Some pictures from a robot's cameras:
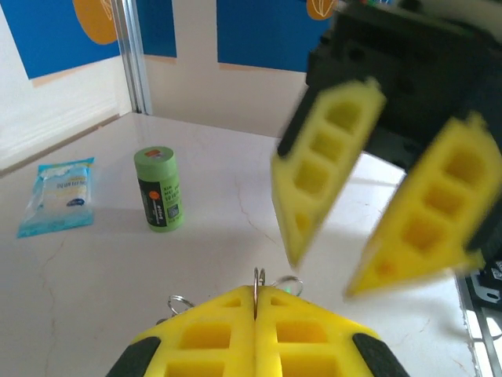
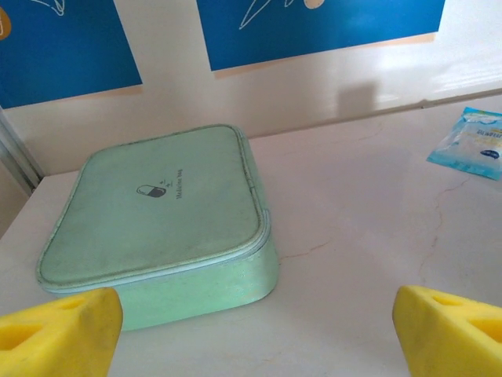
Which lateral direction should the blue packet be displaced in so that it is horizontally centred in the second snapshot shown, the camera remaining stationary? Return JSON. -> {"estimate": "left"}
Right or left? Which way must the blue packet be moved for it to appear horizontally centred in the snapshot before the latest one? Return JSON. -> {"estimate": "right"}
